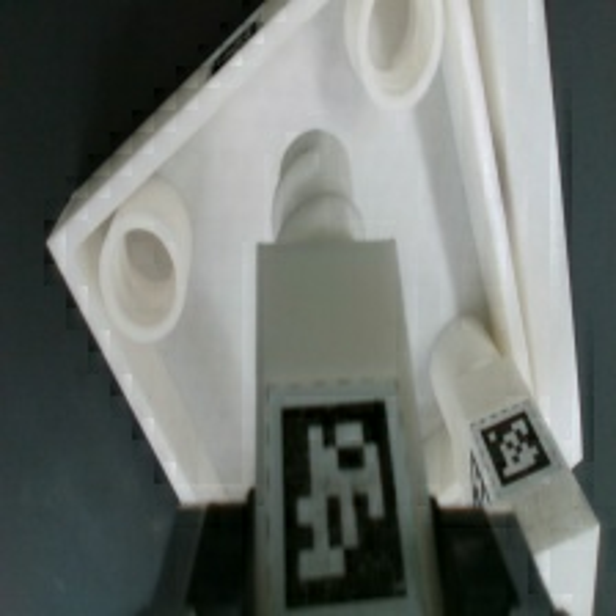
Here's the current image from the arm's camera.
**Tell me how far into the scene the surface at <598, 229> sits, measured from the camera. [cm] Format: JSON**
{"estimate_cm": 23.3}

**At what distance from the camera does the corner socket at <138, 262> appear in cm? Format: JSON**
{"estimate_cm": 19.7}

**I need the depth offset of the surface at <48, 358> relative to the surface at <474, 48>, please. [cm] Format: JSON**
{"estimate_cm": 3.8}

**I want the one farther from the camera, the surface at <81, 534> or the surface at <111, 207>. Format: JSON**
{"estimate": "surface at <81, 534>"}

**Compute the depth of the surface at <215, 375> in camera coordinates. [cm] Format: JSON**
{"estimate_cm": 22.5}

